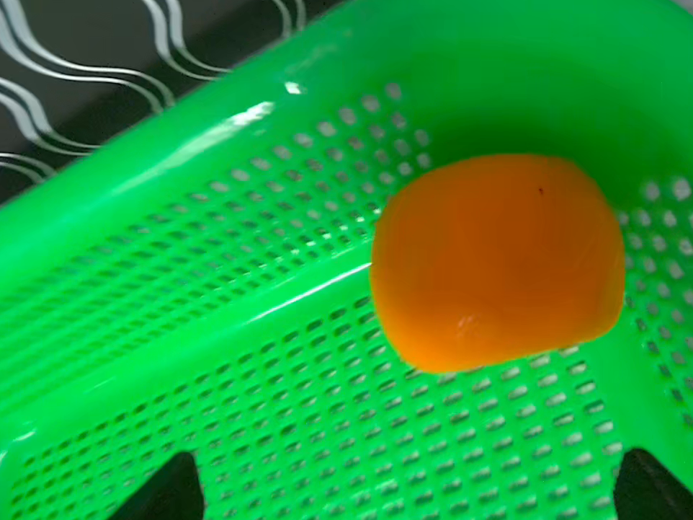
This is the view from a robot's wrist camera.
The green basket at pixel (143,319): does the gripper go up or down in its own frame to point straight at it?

Down.

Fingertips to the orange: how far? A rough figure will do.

~5 centimeters.

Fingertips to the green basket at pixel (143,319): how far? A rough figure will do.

~14 centimeters.

